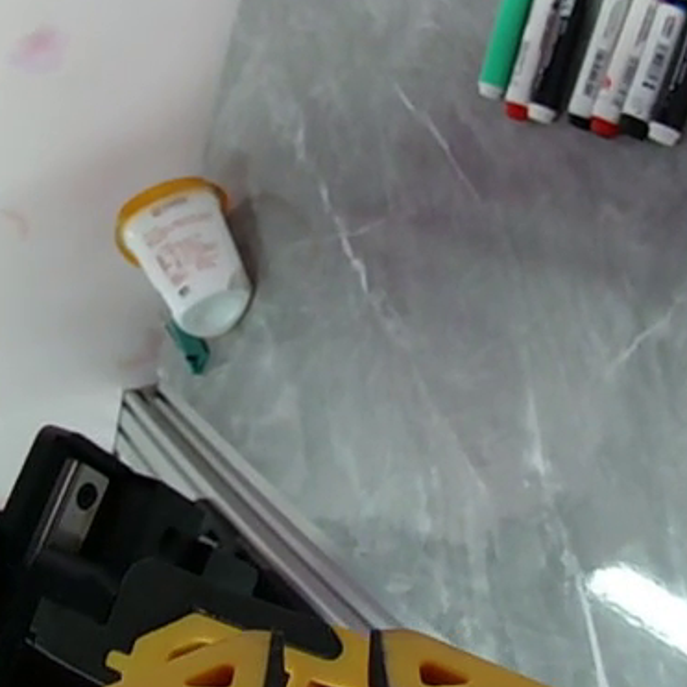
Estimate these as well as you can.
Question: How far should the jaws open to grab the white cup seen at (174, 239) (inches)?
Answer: 2.9 inches

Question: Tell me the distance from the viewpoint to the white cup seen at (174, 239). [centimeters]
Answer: 59.6 centimeters

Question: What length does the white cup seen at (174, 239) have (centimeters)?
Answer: 12.7 centimeters

